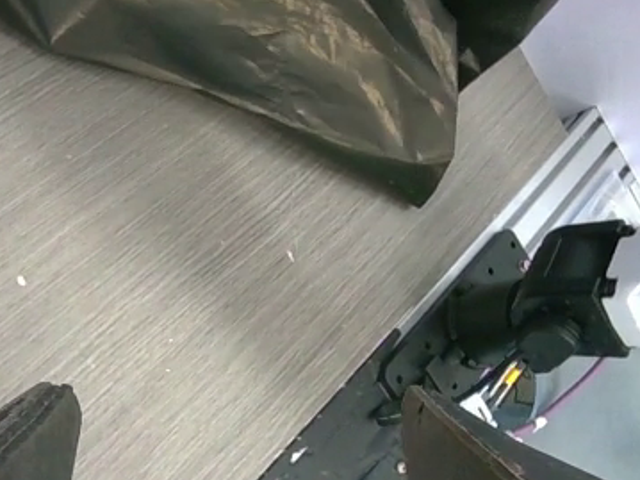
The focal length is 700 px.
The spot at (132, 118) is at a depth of 44.4 cm.
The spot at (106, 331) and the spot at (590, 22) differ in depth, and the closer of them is the spot at (106, 331).
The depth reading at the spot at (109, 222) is 42.0 cm.
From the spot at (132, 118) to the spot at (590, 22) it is 47.4 cm.
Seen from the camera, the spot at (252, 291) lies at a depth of 46.9 cm.
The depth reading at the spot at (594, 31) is 71.2 cm.
